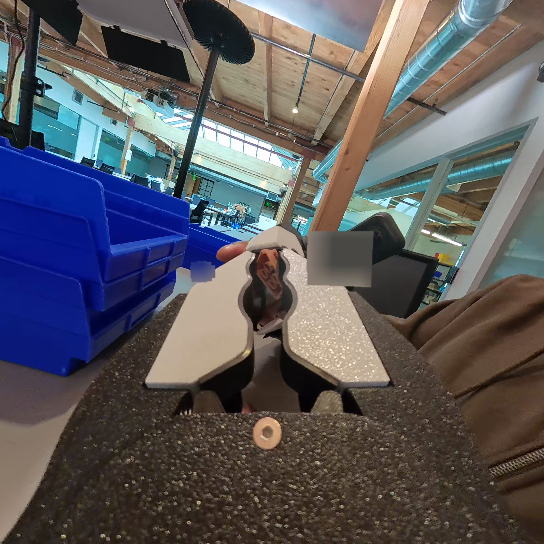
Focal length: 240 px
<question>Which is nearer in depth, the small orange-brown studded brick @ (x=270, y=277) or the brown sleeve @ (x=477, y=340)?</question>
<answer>the small orange-brown studded brick</answer>
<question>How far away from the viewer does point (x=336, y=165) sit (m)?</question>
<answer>1.700m</answer>
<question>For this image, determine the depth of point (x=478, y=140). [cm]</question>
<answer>230.2cm</answer>
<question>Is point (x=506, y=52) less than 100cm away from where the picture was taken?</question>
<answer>no</answer>
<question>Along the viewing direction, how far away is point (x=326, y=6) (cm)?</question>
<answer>163.3cm</answer>
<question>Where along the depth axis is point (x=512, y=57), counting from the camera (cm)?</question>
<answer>224.0cm</answer>
